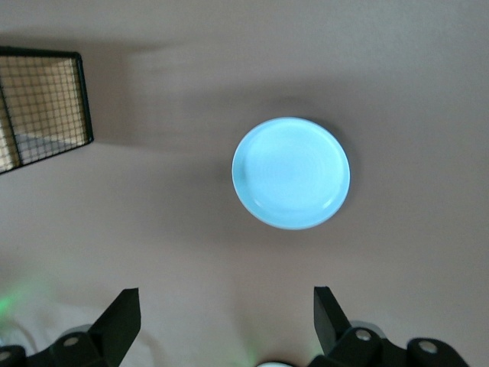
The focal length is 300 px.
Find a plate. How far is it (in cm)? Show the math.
Location: (291, 167)
Opposite edges: (232, 173), (349, 173)
Span in the image = 349 - 232 = 117 px
Physical span ~ 18.5 cm
Depth = focal length * physical span / span in the image = 300 * 18.5 / 117 = 47.4 cm
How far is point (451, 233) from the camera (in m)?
0.448
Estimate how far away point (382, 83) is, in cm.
39.9
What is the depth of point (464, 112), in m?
0.385
